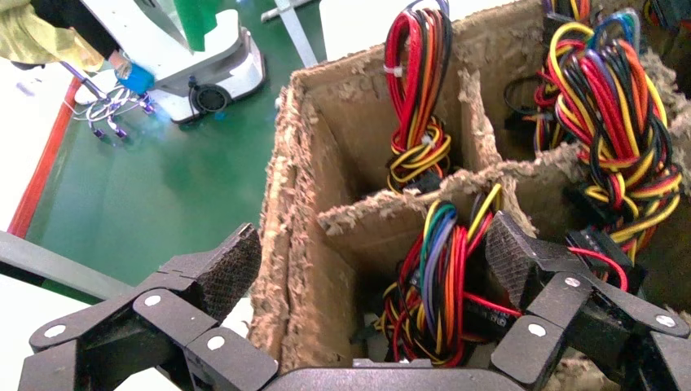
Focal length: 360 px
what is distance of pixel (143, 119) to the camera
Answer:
2.145m
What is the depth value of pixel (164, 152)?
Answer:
1.876m
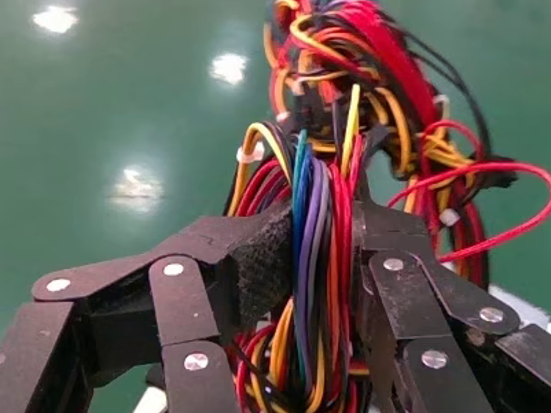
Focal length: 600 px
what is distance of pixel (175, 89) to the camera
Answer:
1.815m
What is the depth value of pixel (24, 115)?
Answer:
1.628m
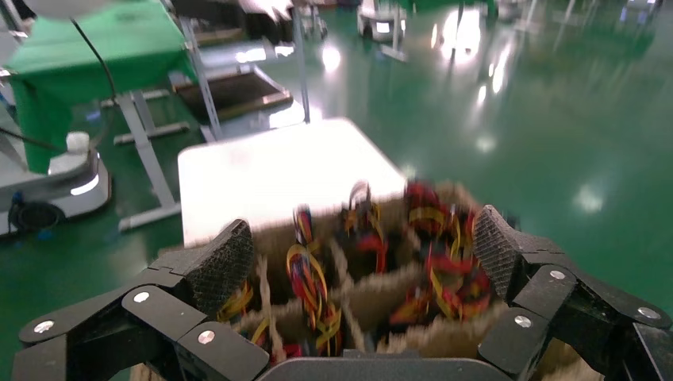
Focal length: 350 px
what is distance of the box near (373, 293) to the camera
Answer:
0.380m
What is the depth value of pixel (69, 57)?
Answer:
1.295m
